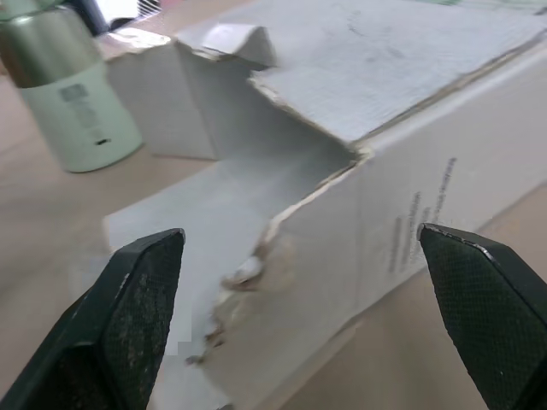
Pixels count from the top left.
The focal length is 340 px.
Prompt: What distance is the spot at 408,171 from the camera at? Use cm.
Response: around 9.7 centimeters

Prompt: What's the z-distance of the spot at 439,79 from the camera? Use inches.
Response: around 4.0 inches

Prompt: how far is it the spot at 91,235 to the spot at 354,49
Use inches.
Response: around 7.1 inches

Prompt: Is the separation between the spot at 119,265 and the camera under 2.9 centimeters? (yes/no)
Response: no

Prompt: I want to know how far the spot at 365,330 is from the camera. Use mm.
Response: around 128 millimeters

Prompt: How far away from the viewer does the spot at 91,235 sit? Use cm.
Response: around 20.7 centimeters

